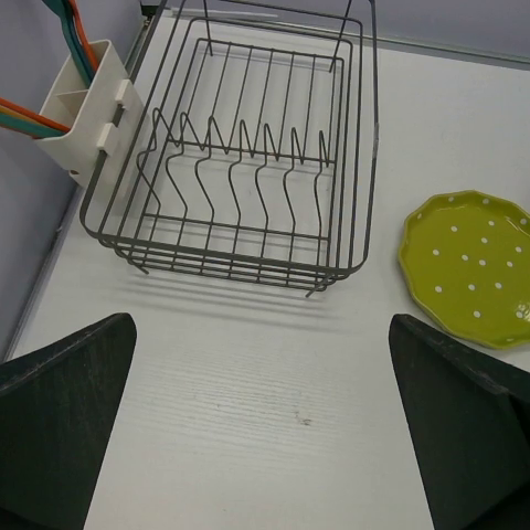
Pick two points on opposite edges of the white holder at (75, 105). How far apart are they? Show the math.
Physical span ~ 12.8 cm
Opposite edges: (68, 171), (114, 50)
Span in pixels = sqrt((114 - 68)**2 + (171 - 50)**2) = 129 px
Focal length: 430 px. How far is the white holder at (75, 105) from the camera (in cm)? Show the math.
Distance from the camera = focal length * physical span / span in pixels = 430 * 12.8 / 129 = 42.7 cm
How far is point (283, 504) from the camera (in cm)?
37.7
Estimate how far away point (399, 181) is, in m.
0.538
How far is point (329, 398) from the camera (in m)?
0.419
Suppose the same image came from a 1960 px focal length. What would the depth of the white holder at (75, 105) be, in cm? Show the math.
Distance from the camera = focal length * physical span / span in pixels = 1960 * 12.8 / 129 = 194.5 cm
